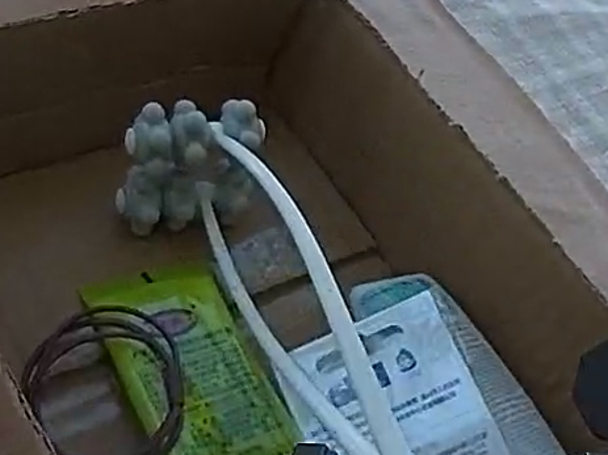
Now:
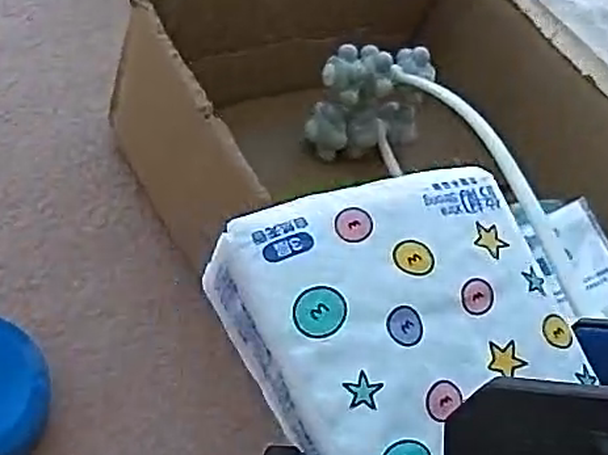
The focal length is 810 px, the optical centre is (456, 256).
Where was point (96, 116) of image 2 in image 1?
out of view
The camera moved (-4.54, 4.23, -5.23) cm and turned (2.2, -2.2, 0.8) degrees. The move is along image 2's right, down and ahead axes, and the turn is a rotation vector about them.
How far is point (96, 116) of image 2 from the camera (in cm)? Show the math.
In image 1: out of view, so can't triangulate
Estimated depth ≈ 28.8 cm
